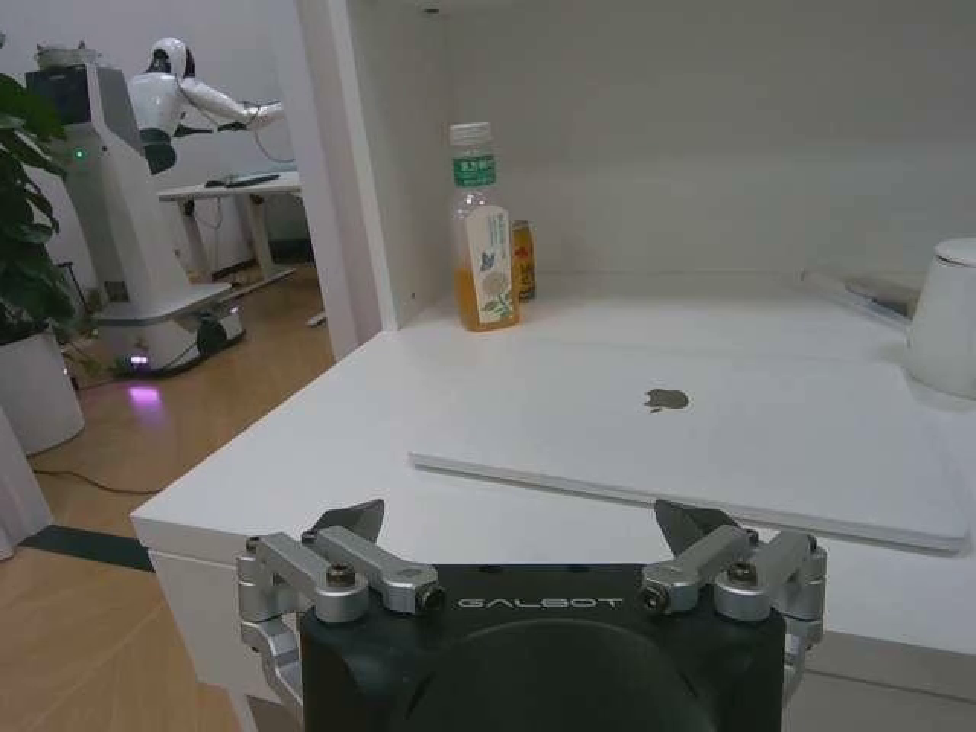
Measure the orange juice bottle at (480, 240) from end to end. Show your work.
Actual size ≈ 20.1 cm
Edge pixels: (469, 123), (489, 330)
Size in pixels = √((489 − 469)² + (330 − 123)²) = 208 px
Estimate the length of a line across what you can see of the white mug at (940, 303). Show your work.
Actual size ≈ 10.2 cm
Edge pixels: (940, 244), (940, 389)
Size in pixels = 389 − 244 = 145 px
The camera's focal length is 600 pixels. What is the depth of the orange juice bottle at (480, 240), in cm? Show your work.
Depth = focal length × actual size / size in pixels = 600 × 20.1 / 208 = 58.0 cm
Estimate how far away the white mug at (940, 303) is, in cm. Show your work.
Depth = focal length × actual size / size in pixels = 600 × 10.2 / 145 = 42.2 cm
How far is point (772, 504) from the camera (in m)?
0.311
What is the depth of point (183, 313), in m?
2.749
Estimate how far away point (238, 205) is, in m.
4.413
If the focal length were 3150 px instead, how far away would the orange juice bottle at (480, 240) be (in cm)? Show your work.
Depth = focal length × actual size / size in pixels = 3150 × 20.1 / 208 = 304.4 cm
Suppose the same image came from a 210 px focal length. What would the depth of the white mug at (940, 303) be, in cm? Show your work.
Depth = focal length × actual size / size in pixels = 210 × 10.2 / 145 = 14.8 cm
